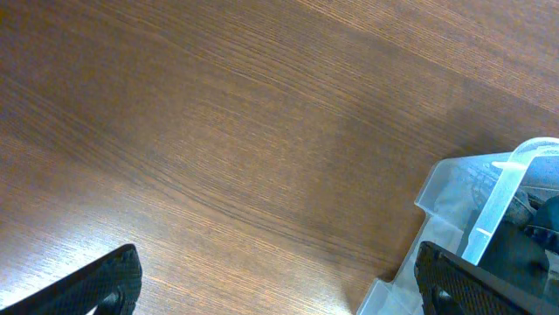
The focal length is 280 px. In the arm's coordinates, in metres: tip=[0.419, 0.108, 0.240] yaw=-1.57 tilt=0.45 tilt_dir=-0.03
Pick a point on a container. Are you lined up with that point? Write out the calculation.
Container: pixel (468, 192)
Spot straight below the gripper: (275, 184)
Gap right in the picture ≈ 0.193 m
Gap up in the picture ≈ 0.000 m
Picture right, in the arm's axes = (cos(yaw), sin(yaw)) = (cos(-1.57), sin(-1.57)) = (0.001, -1.000)
Picture up, in the arm's axes = (-sin(yaw), cos(yaw)) = (1.000, 0.001)
Move = gap right × picture right + gap up × picture up = 0.193 × (0.001, -1.000) + 0.000 × (1.000, 0.001) = (0.000, -0.193) m
New position = tip + move = (0.419, 0.108) + (0.000, -0.193) = (0.419, -0.085) m
Length of the move = √(0.000² + (-0.193)²) = 0.193 m
Lined up (within 0.02 m)? 0.193 ≥ 0.02, so no
